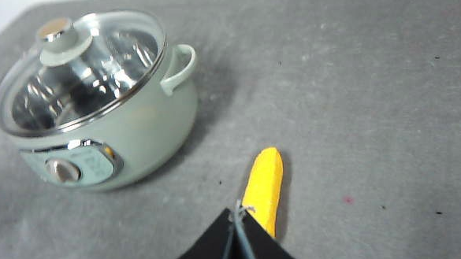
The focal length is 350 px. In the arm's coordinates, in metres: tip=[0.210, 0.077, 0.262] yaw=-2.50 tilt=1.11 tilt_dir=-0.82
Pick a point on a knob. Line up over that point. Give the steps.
Knob: pixel (61, 168)
Spot straight below the gripper: below the image
Gap right in the image: about -0.243 m
Gap up in the image: about 0.184 m
Image right, in the arm's axes = (cos(yaw), sin(yaw)) = (cos(-2.50), sin(-2.50)) = (-0.801, -0.598)
Image up, in the arm's axes = (-sin(yaw), cos(yaw)) = (0.598, -0.801)
Move = gap right * image right + gap up * image up = -0.243 * (-0.801, -0.598) + 0.184 * (0.598, -0.801) = (0.305, -0.002) m
Target = tip + move = (0.210, 0.077) + (0.305, -0.002) = (0.515, 0.075) m
Distance to move = sqrt(0.305^2 + (-0.002)^2) = 0.305 m
Lined up before the move (within 0.02 m)? 0.305 >= 0.02, so no
